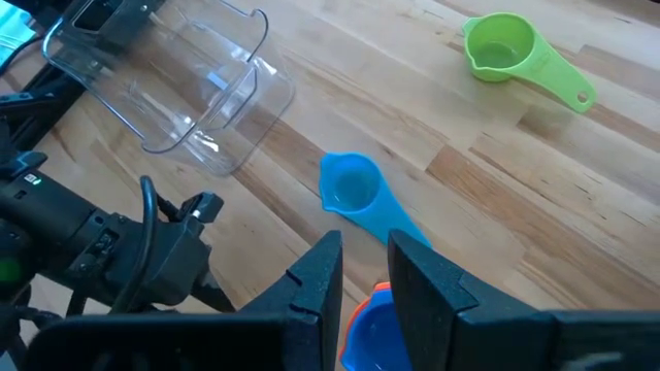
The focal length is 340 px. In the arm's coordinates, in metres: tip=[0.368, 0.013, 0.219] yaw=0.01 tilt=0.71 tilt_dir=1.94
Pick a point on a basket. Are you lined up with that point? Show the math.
Basket: pixel (182, 76)
Going straight down, the gripper lands at: (415, 273)
Error right in the image ≈ -0.295 m
Error up in the image ≈ 0.263 m
Image right, in the arm's axes = (cos(yaw), sin(yaw)) = (cos(0.01), sin(0.01)) = (1.000, 0.010)
Image up, in the arm's axes = (-sin(yaw), cos(yaw)) = (-0.010, 1.000)
Move = error right × image right + error up × image up = -0.295 × (1.000, 0.010) + 0.263 × (-0.010, 1.000) = (-0.298, 0.260) m
New position = tip + move = (0.368, 0.013) + (-0.298, 0.260) = (0.070, 0.273) m
Distance to move = √((-0.298)² + 0.260²) = 0.395 m
Lined up (within 0.02 m)? 0.395 ≥ 0.02, so no
